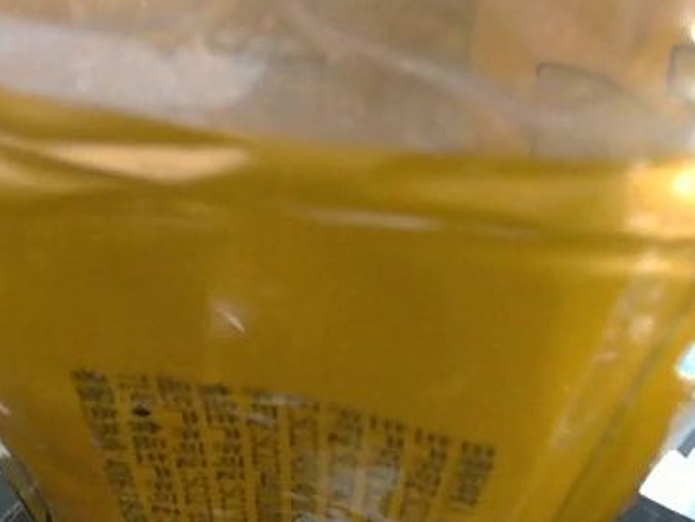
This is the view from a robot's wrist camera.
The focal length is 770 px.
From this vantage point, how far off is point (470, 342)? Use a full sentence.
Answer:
From where the picture was taken, point (470, 342) is about 5.2 cm away.
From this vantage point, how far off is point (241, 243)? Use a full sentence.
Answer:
From where the picture was taken, point (241, 243) is about 5.0 cm away.
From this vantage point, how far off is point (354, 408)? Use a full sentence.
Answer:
From where the picture was taken, point (354, 408) is about 5.5 cm away.
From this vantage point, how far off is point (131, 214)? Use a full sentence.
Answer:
From where the picture was taken, point (131, 214) is about 5.0 cm away.
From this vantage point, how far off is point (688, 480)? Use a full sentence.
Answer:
From where the picture was taken, point (688, 480) is about 37.7 cm away.
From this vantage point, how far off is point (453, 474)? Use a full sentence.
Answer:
From where the picture was taken, point (453, 474) is about 5.9 cm away.
